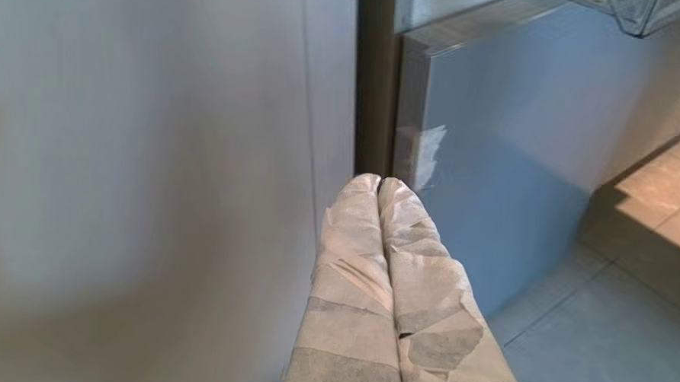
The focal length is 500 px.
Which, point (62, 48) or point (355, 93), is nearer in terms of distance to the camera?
point (62, 48)

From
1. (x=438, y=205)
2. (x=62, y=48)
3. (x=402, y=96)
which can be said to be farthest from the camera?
(x=438, y=205)

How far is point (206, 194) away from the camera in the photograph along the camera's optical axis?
55.7 centimetres

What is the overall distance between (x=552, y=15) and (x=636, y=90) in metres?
0.431

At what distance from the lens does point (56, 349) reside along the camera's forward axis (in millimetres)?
544

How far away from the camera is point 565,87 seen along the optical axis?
0.763 meters

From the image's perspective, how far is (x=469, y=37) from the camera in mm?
574

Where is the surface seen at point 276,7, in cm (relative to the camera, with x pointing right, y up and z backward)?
(-6.2, 17.3, -48.5)

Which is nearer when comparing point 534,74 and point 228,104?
point 228,104

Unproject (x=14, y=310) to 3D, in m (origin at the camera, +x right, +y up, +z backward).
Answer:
(-0.323, -0.119, -0.485)

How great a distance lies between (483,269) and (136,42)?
0.765 metres

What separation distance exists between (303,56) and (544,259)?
886mm

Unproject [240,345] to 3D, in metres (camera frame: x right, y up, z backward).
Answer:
(-0.156, -0.237, -0.759)

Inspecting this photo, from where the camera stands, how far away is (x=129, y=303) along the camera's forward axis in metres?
0.572

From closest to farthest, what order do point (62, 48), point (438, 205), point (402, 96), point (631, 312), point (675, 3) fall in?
1. point (62, 48)
2. point (675, 3)
3. point (402, 96)
4. point (438, 205)
5. point (631, 312)

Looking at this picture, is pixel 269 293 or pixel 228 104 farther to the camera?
pixel 269 293

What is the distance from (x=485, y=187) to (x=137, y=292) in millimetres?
518

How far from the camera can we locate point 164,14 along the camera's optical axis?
42.1 cm

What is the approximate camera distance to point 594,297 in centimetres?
123.8

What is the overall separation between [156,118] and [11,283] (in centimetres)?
21.0

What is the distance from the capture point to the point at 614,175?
55.80 inches

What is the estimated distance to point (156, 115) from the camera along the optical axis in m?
0.467

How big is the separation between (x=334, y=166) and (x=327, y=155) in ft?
0.084
